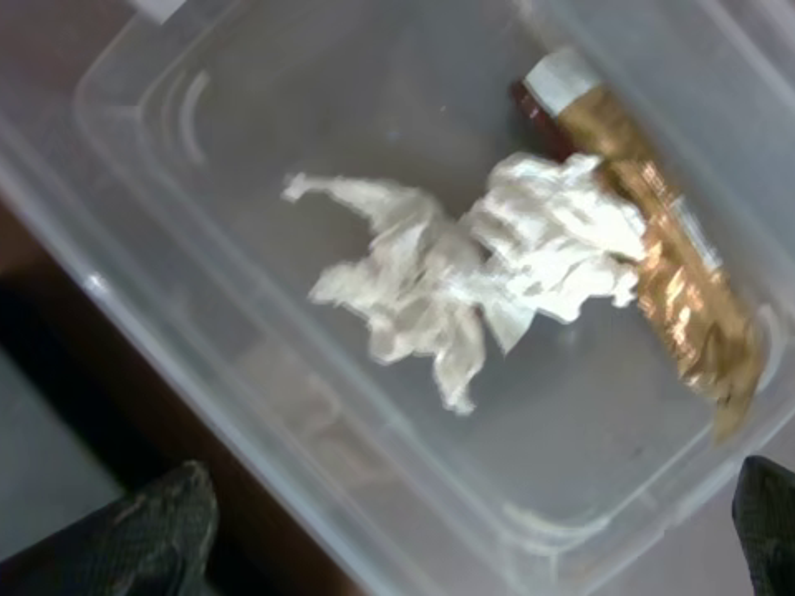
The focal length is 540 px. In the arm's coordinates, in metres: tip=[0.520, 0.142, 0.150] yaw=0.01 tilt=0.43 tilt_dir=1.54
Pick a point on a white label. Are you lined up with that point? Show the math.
White label: pixel (708, 254)
Spot straight below the gripper: (471, 368)
Error right in the image ~ 0.097 m
Error up in the image ~ 0.050 m
Image right, in the arm's axes = (cos(yaw), sin(yaw)) = (cos(0.01), sin(0.01)) = (1.000, 0.010)
Image up, in the arm's axes = (-sin(yaw), cos(yaw)) = (-0.010, 1.000)
Move = error right * image right + error up * image up = 0.097 * (1.000, 0.010) + 0.050 * (-0.010, 1.000) = (0.097, 0.051) m
New position = tip + move = (0.520, 0.142) + (0.097, 0.051) = (0.617, 0.193) m
Length of the move = sqrt(0.097**2 + 0.051**2) = 0.110 m
Lined up (within 0.02 m)? 0.110 >= 0.02, so no
